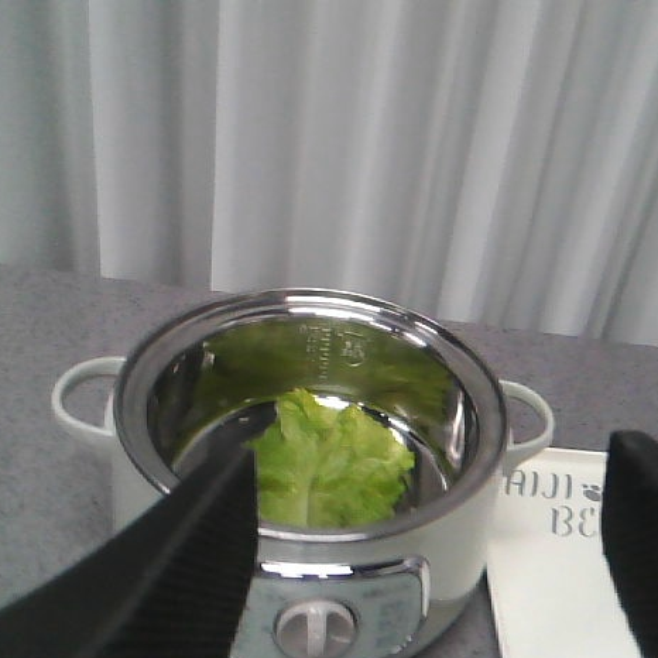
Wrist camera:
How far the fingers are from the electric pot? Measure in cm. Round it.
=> 26cm
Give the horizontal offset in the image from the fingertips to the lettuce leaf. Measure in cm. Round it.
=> left by 6cm
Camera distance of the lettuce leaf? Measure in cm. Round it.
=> 46cm
